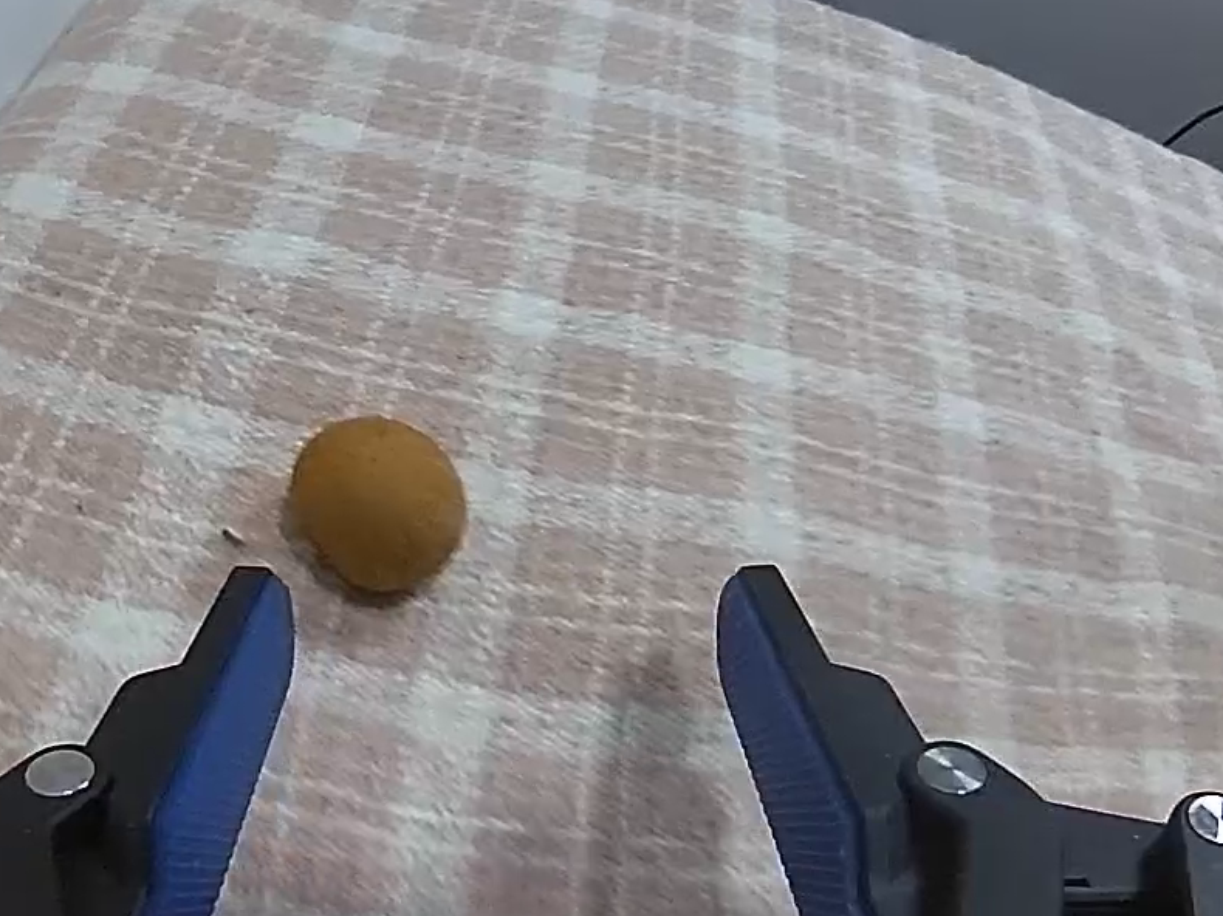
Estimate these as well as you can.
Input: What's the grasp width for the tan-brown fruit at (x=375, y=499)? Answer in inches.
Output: 1.1 inches
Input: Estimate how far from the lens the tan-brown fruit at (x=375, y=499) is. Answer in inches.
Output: 5.3 inches
